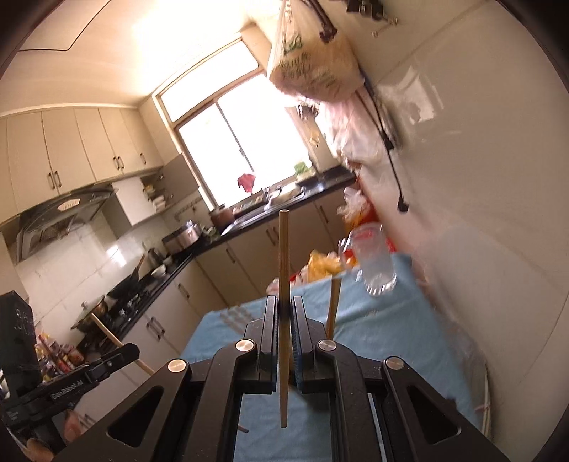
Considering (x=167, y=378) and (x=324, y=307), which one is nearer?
(x=167, y=378)

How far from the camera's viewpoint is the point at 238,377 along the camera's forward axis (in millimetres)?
64

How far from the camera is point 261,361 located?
70mm

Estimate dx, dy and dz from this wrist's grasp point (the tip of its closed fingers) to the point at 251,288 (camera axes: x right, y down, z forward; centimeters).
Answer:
(-24.7, 32.6, 169.5)

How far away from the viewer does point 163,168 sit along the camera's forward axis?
200.7 cm

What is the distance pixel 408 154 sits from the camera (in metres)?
0.433

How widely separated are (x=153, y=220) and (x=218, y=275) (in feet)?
3.463

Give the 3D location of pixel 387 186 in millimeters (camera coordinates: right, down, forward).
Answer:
(410, -229, 745)

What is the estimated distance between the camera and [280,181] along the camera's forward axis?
2.021 metres

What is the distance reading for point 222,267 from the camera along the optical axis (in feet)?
5.823

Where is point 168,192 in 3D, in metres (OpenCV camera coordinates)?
(-1.212, -0.580, 2.107)

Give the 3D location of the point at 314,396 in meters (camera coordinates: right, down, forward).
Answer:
(0.052, 0.225, 0.266)

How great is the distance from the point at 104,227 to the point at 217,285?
1.197 meters

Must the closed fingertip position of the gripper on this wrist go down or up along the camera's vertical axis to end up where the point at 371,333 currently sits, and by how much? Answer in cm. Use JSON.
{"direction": "down", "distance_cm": 13.9}

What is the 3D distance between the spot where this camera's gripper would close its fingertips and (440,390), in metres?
0.306

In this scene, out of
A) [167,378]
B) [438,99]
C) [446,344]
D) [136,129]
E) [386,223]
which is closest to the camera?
[167,378]

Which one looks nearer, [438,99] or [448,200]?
[438,99]

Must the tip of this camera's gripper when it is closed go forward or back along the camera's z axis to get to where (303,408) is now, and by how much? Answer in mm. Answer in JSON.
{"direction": "forward", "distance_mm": 172}

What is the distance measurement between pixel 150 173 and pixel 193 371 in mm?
2392

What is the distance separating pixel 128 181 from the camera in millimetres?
1552

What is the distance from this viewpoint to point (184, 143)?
199.6 centimetres

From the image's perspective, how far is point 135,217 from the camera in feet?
5.078

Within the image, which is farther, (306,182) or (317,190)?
(306,182)

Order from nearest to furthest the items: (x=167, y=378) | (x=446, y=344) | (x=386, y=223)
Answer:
(x=167, y=378) → (x=446, y=344) → (x=386, y=223)

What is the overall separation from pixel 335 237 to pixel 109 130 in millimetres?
2197

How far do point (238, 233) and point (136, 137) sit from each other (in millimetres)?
1524
